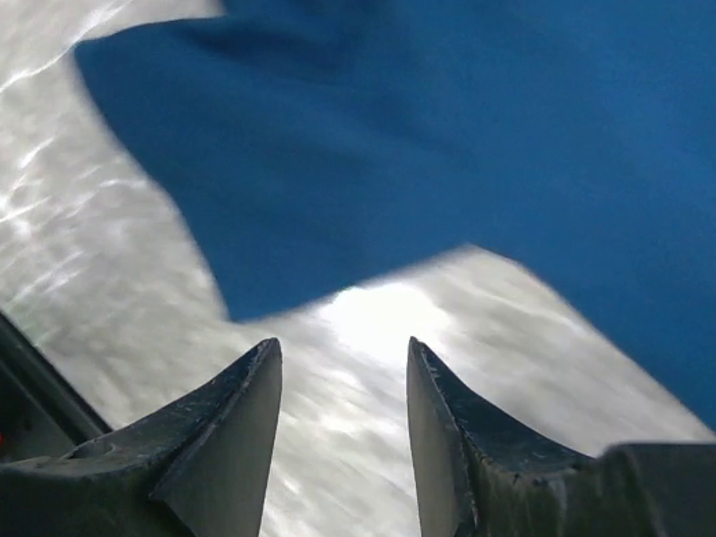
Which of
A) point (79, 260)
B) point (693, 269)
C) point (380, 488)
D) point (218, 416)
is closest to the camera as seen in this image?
point (218, 416)

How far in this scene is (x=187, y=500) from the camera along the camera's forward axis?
0.238ft

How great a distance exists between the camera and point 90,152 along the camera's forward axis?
0.296 meters

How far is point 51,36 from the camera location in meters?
0.302

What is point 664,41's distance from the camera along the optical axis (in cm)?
21.0

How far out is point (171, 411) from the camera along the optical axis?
0.096 m

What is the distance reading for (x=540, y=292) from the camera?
22.6 centimetres

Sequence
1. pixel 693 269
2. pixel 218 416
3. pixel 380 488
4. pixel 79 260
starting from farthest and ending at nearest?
pixel 79 260 > pixel 380 488 > pixel 693 269 > pixel 218 416

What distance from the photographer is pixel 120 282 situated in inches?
11.49

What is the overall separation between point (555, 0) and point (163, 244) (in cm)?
21.5

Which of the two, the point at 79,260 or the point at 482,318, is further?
the point at 79,260

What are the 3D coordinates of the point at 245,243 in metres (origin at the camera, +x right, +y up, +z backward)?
(-0.055, 0.012, -0.265)

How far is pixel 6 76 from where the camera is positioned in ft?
1.027

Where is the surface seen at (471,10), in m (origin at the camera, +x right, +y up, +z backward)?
(0.048, 0.109, -0.231)

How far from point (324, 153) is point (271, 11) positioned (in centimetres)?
7.5

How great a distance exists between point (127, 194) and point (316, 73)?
0.123 metres

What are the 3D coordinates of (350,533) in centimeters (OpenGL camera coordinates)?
(-0.4, -12.7, -25.4)

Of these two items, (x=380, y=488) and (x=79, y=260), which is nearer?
(x=380, y=488)

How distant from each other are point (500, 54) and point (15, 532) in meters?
0.233

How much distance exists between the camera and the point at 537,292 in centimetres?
22.7

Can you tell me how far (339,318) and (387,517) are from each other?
9.6 centimetres

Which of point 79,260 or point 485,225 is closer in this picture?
point 485,225
